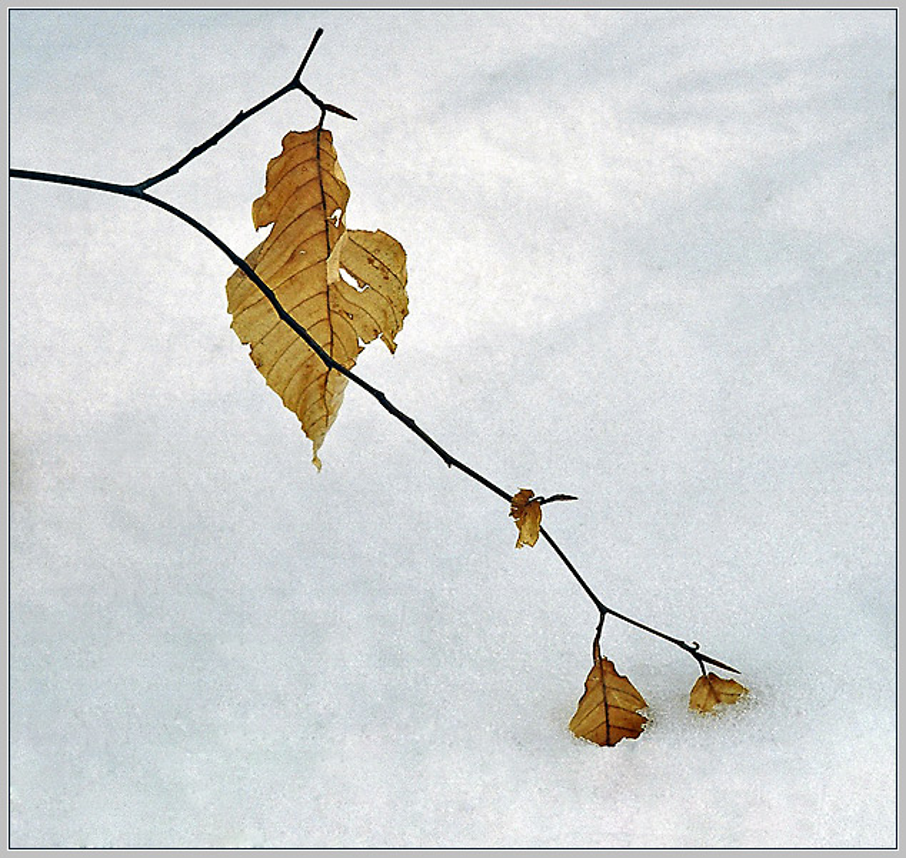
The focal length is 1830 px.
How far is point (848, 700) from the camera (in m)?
0.578
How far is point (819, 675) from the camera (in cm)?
58.7
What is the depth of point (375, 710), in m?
0.586
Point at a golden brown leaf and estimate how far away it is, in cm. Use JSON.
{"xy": [316, 283], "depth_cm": 46.0}
